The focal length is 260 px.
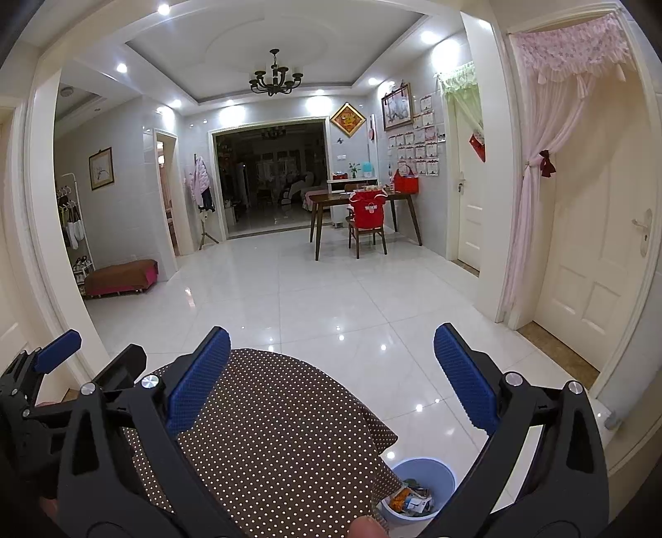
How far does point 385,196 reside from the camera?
9.624ft

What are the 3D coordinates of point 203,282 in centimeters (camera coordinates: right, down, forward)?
(-152.5, 32.3, 276.5)

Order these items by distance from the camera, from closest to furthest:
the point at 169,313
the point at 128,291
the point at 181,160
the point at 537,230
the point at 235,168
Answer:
the point at 537,230 < the point at 169,313 < the point at 128,291 < the point at 181,160 < the point at 235,168

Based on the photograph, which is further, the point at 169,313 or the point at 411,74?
the point at 411,74

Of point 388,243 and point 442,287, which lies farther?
point 388,243

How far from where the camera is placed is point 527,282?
136.5 cm

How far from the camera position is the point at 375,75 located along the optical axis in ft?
10.39

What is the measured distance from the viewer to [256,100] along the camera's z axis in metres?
3.86

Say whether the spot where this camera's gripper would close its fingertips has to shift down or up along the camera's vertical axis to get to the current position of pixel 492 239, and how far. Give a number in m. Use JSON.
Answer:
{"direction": "up", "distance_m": 0.150}

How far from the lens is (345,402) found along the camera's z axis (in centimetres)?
41.3

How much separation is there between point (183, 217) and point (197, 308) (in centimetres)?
226.3

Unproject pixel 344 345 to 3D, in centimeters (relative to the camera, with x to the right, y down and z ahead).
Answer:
(8.5, 59.7, 163.4)

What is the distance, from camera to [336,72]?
3.27 meters

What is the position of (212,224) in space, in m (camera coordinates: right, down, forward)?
(-2.189, -0.571, 4.308)

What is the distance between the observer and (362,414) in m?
0.38

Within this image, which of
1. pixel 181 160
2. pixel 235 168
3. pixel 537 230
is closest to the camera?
pixel 537 230

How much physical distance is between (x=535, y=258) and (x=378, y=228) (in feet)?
6.54

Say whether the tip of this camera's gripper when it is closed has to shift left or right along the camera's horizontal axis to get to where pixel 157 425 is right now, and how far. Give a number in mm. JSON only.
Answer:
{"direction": "left", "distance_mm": 47}

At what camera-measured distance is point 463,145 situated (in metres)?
2.29

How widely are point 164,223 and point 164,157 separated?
136.4 cm

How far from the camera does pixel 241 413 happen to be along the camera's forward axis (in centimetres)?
38.8

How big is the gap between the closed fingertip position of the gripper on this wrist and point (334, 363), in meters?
1.48

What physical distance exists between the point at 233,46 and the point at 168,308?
296.1cm

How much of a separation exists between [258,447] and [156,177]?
3592 millimetres

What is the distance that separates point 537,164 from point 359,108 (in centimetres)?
397.9

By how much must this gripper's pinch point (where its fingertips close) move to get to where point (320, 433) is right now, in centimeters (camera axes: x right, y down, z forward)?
(-2.0, 25.7, 22.1)

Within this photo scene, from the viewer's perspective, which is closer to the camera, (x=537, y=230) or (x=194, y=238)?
(x=537, y=230)
